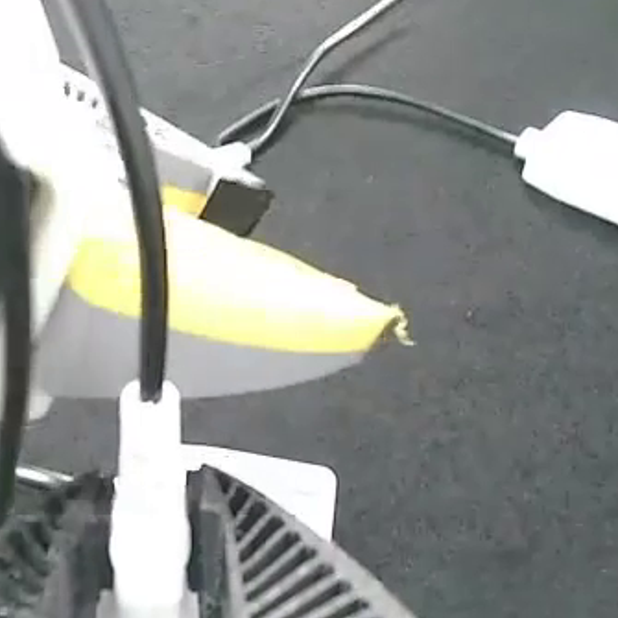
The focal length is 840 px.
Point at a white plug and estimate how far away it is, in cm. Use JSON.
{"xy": [598, 165], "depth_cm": 29.0}
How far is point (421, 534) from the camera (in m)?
0.217
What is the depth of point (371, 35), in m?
0.349
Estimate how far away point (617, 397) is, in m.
0.244
